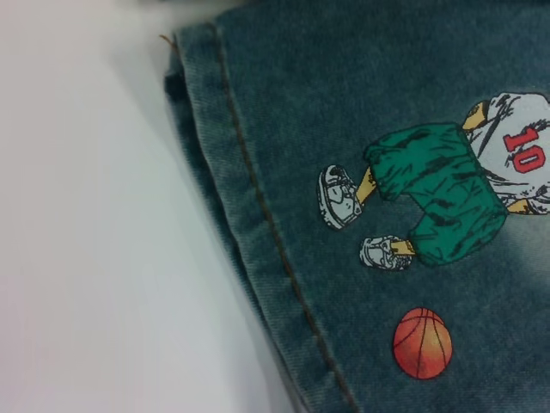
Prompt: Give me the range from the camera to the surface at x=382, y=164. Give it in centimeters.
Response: 22.9 centimeters, roughly.

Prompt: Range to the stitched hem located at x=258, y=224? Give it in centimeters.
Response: Close to 20.7 centimeters.

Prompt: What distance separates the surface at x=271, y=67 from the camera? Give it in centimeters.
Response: 21.7 centimeters, roughly.

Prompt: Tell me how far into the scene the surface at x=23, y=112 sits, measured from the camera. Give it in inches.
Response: Roughly 7.2 inches from the viewpoint.

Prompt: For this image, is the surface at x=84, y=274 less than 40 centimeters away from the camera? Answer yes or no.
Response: Yes.

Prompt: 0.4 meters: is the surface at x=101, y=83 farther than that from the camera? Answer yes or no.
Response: No.

